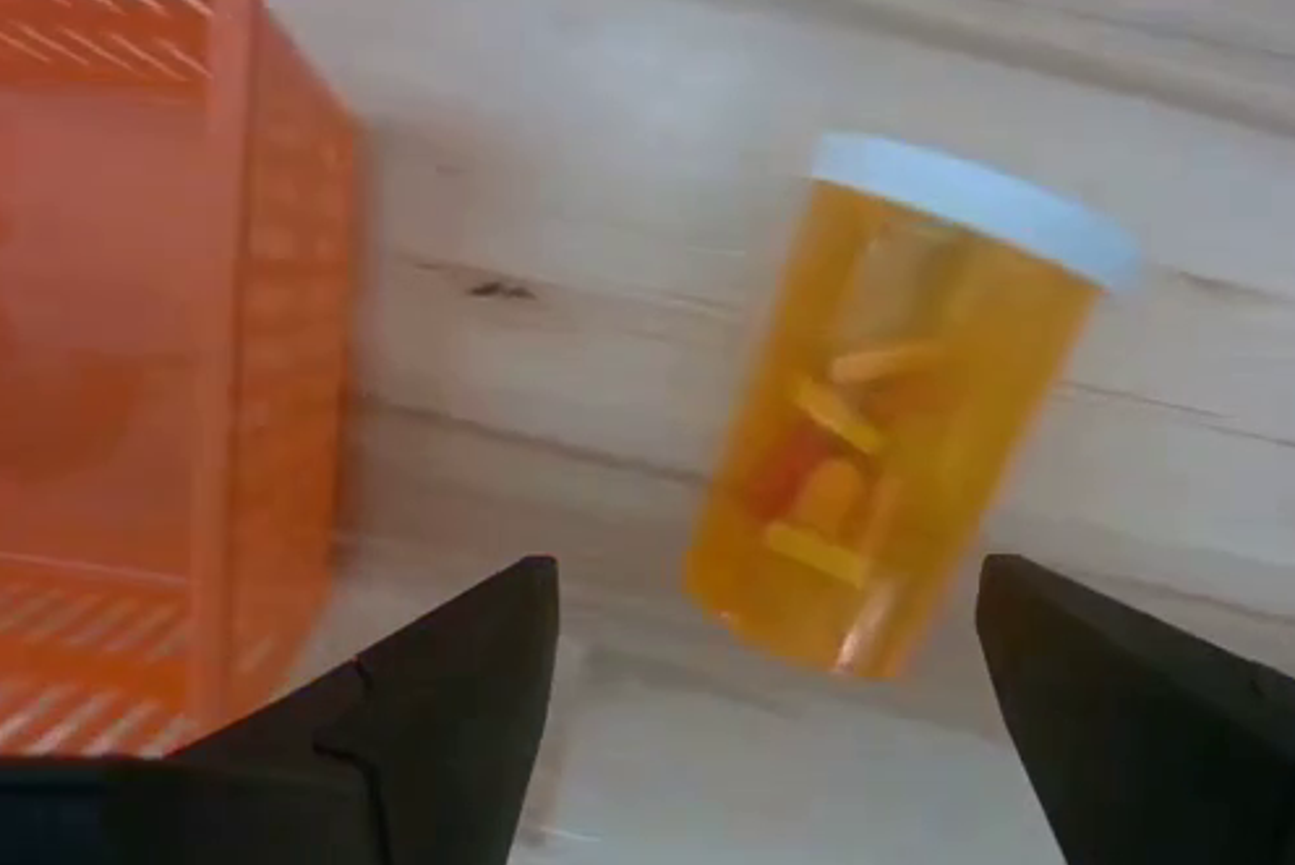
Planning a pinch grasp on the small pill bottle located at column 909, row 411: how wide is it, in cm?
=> roughly 4.6 cm
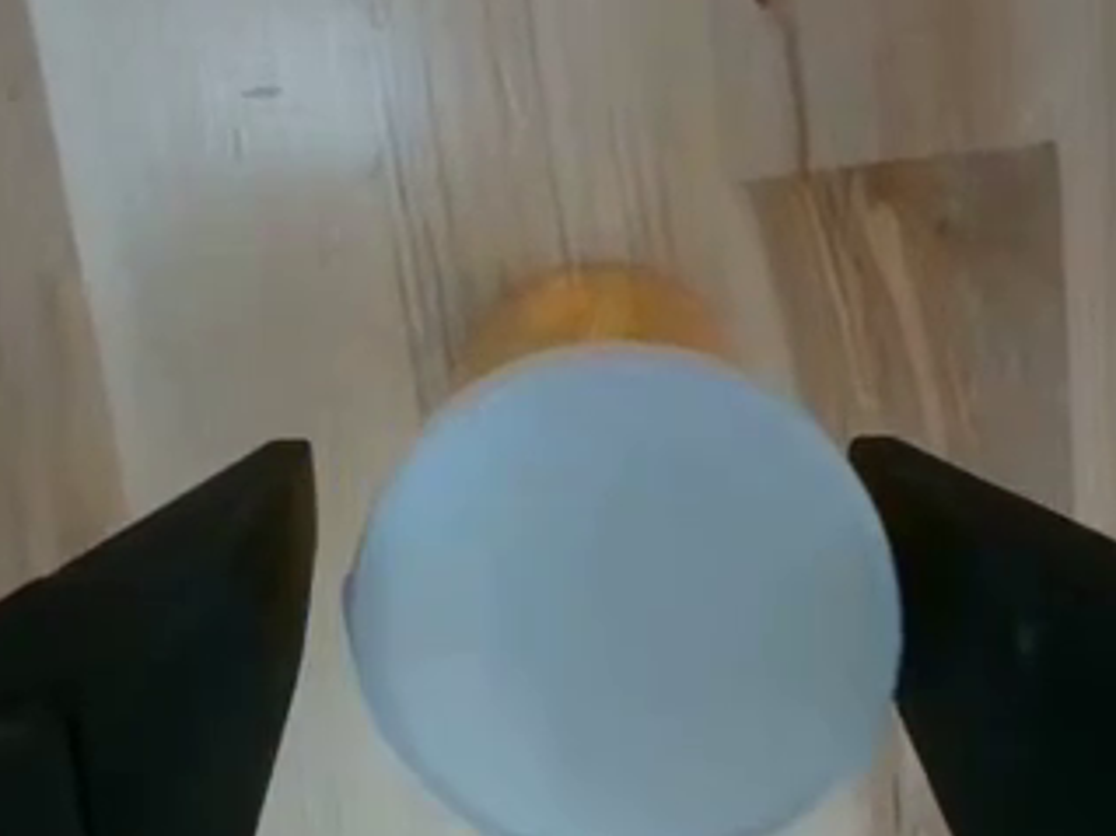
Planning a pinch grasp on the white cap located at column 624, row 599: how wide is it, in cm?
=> roughly 4.2 cm
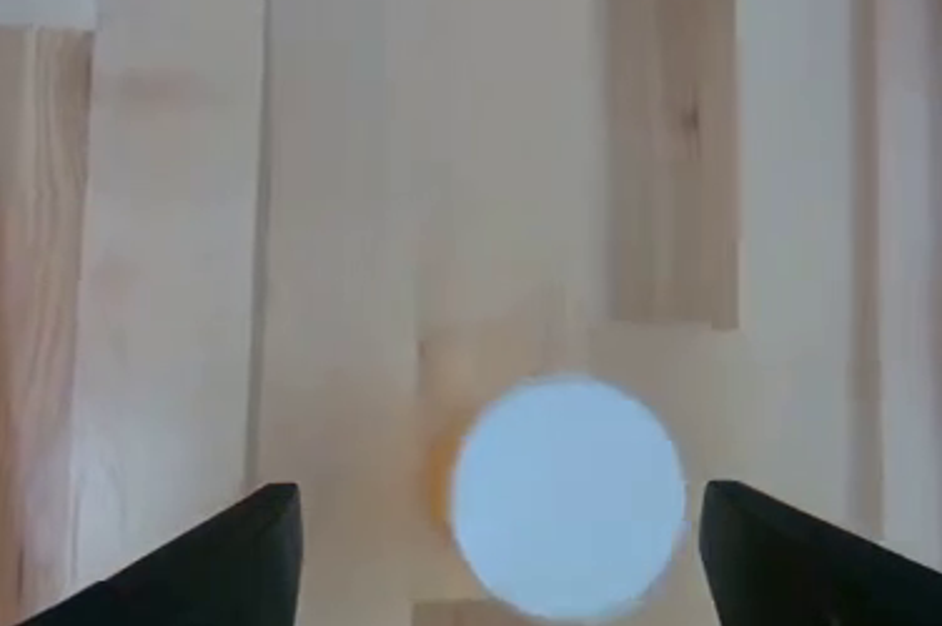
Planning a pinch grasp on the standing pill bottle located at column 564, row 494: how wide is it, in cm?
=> roughly 4.5 cm
